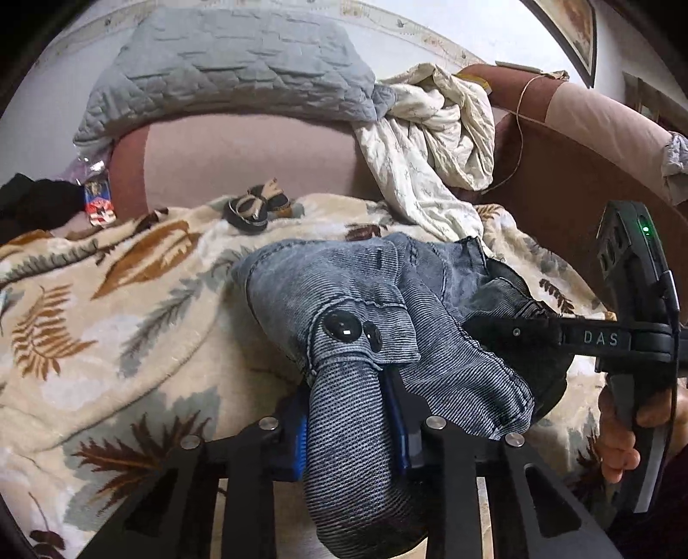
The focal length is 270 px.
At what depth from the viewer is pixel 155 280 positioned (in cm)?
23.5

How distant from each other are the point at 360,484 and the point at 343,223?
0.35 m

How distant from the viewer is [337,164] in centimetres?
47.4

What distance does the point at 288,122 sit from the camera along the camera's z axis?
411mm

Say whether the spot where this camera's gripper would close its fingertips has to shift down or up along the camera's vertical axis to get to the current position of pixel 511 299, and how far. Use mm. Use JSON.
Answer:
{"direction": "up", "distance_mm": 37}

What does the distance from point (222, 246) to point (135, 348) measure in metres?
0.17

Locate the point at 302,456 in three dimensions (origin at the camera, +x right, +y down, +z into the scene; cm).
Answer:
(-1.4, 4.7, 7.0)

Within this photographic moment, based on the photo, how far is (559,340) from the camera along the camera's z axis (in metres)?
0.11

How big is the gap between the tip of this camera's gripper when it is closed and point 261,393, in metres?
0.09

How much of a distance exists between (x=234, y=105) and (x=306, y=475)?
54.0 cm

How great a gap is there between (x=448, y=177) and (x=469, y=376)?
1.904ft

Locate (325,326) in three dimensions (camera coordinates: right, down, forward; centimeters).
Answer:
(-0.9, 0.9, 10.0)

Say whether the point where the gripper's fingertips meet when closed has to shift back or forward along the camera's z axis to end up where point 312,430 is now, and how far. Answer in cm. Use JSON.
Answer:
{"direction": "back", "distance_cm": 4.8}

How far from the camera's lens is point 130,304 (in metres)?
0.20

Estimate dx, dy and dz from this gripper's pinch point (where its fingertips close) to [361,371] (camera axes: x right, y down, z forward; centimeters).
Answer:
(0.5, -0.9, -3.2)

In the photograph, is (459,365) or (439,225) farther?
(439,225)

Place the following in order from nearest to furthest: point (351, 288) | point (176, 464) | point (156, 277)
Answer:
point (176, 464), point (351, 288), point (156, 277)

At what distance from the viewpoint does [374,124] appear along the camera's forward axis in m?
0.46

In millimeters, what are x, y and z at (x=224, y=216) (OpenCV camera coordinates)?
(-172, -120, 326)

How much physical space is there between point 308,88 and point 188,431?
0.53 meters

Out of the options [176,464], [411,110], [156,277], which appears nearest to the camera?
[176,464]

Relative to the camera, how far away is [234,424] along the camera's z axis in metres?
0.16

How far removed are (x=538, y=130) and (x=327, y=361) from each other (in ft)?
2.68

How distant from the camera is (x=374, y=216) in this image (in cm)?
43.8

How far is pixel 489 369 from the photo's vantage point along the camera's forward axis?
0.11 meters

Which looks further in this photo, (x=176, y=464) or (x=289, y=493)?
(x=289, y=493)
